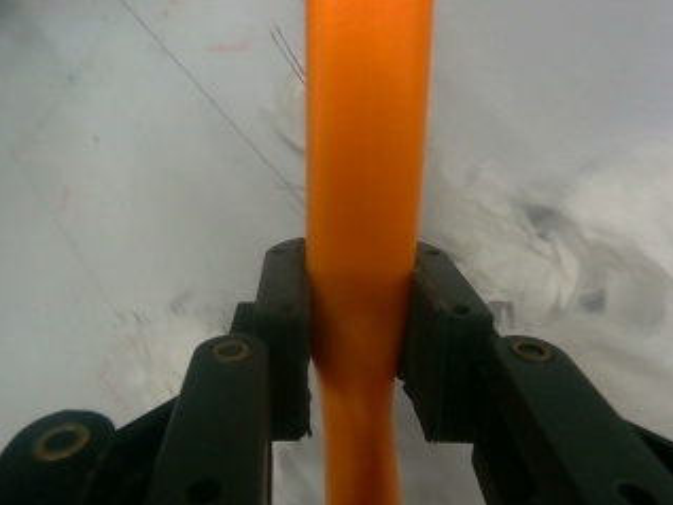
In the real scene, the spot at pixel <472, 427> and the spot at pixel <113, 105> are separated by 193 mm, point to point.
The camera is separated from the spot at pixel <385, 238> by 86 mm.
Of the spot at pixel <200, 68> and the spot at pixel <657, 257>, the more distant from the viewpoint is the spot at pixel <200, 68>.
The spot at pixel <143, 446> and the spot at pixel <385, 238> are 52 mm apart.
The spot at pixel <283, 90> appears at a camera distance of 169 mm.
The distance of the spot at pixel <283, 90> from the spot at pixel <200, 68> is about 40 mm.
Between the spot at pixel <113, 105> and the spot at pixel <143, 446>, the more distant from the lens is the spot at pixel <113, 105>.
